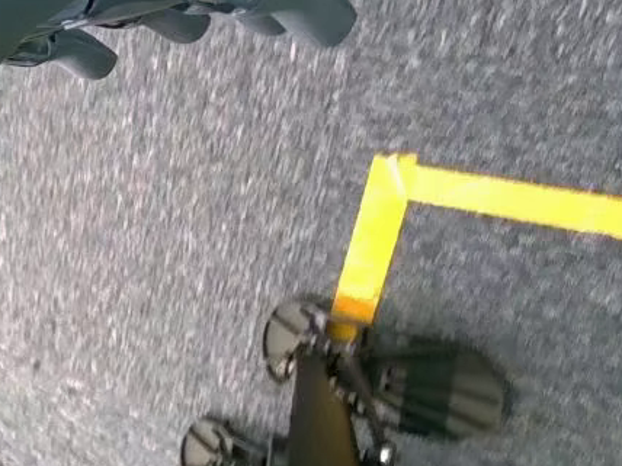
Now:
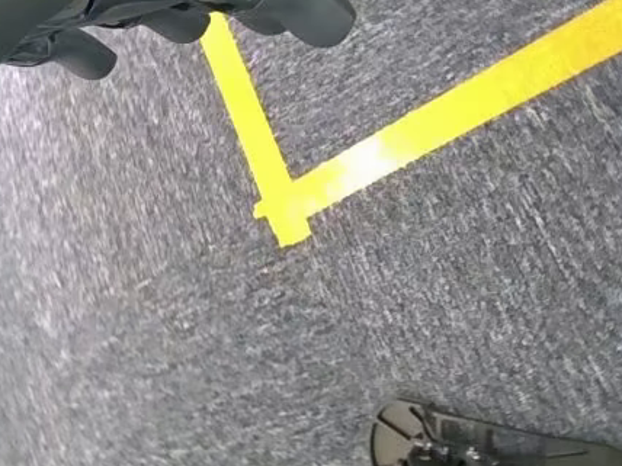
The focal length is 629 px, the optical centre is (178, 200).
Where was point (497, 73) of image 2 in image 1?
hidden
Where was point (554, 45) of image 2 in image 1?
hidden
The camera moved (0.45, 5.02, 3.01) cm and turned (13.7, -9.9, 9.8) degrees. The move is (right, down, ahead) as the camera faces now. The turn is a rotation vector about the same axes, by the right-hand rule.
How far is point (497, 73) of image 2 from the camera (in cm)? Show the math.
Match in image 1: hidden, so can't triangulate
Depth: about 70.8 cm
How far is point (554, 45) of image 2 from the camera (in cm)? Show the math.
Match in image 1: hidden, so can't triangulate
Depth: about 67.1 cm
